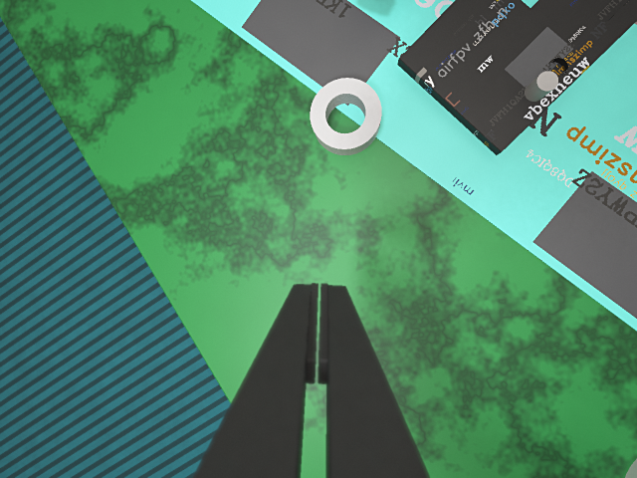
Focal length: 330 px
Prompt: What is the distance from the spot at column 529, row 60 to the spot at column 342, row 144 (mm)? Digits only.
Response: 156

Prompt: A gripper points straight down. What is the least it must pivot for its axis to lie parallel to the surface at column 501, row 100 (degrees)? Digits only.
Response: 90

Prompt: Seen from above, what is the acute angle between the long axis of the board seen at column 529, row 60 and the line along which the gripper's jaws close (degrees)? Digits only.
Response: 47

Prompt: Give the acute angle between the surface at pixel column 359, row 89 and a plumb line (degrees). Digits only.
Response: 90

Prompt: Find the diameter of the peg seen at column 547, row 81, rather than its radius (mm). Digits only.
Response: 14

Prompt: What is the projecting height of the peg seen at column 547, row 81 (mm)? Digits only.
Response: 18

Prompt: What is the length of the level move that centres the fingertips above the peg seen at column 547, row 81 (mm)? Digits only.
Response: 198

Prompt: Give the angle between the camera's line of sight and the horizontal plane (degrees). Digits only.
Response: 83

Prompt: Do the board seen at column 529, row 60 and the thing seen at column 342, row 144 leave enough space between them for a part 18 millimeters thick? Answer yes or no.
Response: yes

